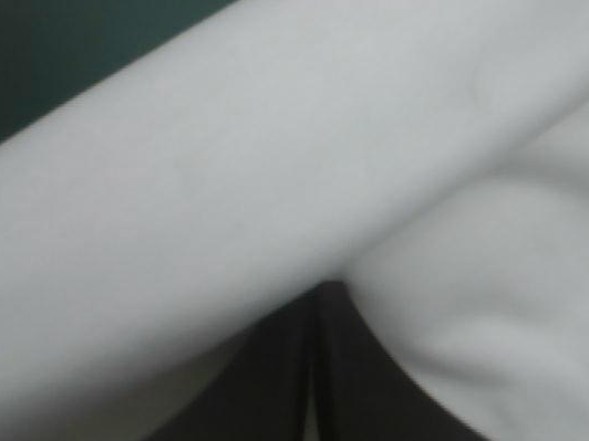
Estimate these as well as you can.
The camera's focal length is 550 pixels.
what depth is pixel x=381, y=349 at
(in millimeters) About 89 mm.
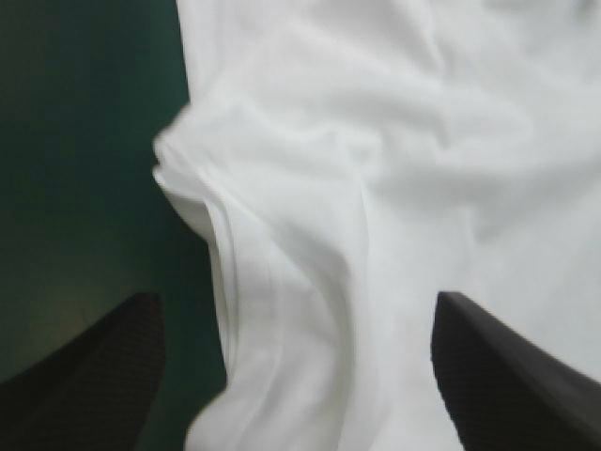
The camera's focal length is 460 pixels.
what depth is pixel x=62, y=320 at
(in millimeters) About 242 mm.
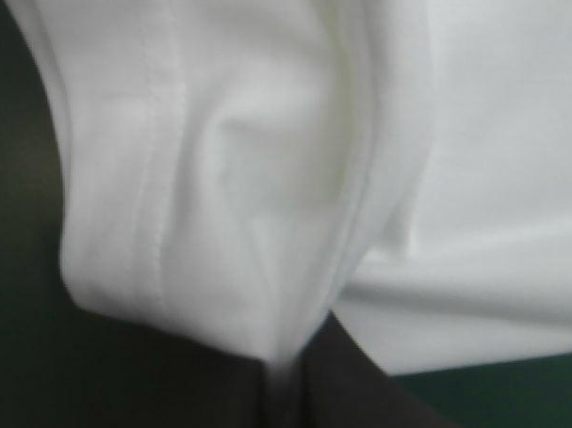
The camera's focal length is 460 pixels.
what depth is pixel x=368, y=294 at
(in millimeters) About 127 mm.
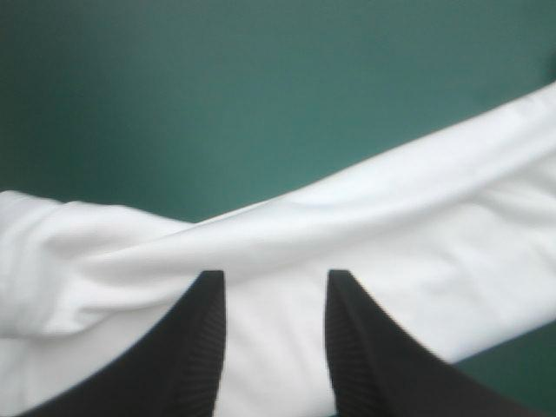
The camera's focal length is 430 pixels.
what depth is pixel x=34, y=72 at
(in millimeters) About 325 mm.
